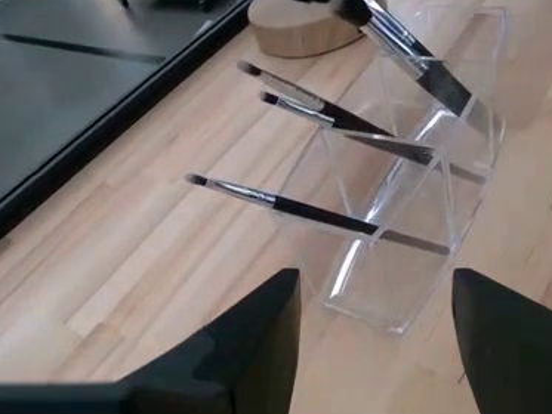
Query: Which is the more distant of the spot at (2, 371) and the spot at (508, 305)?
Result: It's the spot at (2, 371).
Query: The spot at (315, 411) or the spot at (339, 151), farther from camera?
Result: the spot at (339, 151)
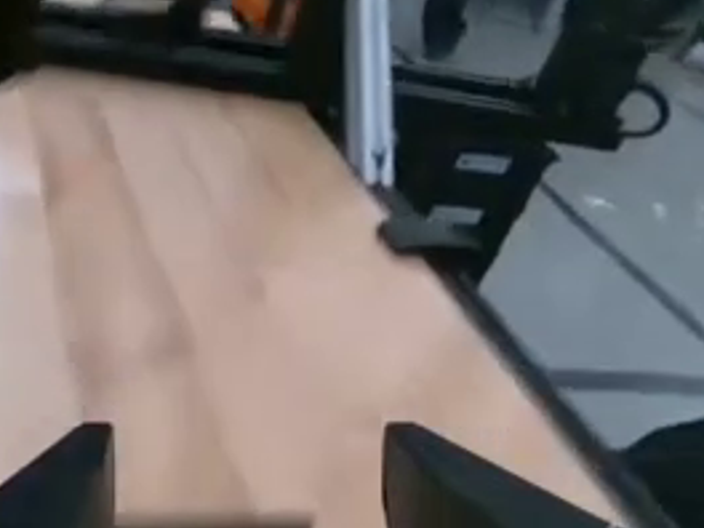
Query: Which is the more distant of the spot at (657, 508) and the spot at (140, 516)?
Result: It's the spot at (657, 508).
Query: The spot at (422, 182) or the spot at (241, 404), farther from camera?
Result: the spot at (422, 182)
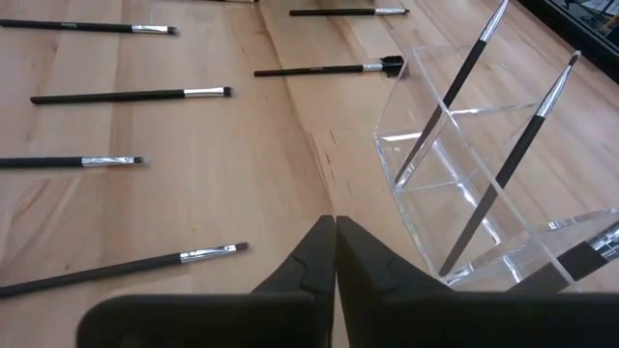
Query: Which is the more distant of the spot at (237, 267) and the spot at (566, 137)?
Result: It's the spot at (566, 137).
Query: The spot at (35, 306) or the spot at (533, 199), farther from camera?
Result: the spot at (533, 199)
